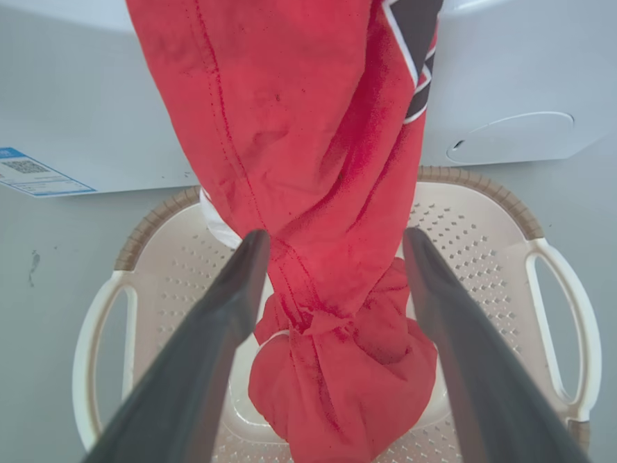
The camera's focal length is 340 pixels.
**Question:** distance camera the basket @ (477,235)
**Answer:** 28 centimeters

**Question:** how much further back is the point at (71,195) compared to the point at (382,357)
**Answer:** 12 centimeters

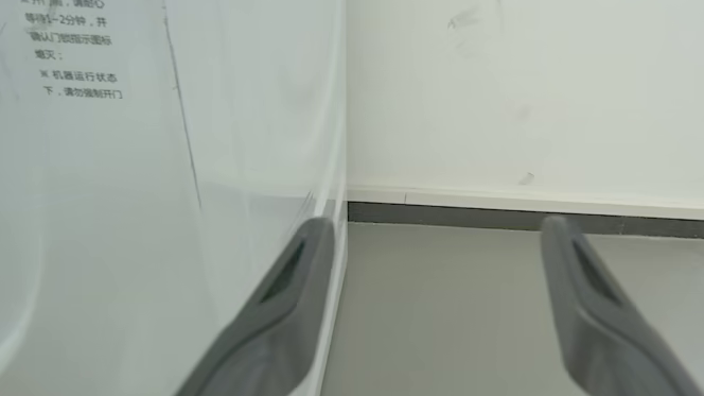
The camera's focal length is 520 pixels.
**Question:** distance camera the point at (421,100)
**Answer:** 85 centimeters

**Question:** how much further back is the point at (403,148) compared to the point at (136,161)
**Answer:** 66 centimeters

